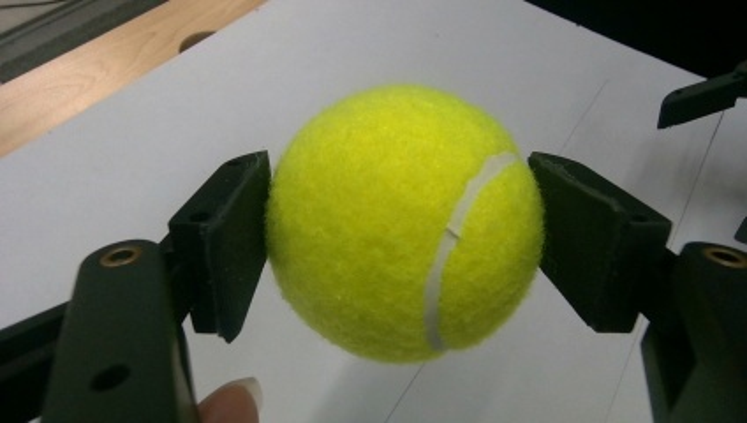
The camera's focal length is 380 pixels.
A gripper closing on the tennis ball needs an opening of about 0.066 metres.
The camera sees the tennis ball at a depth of 0.077 metres.
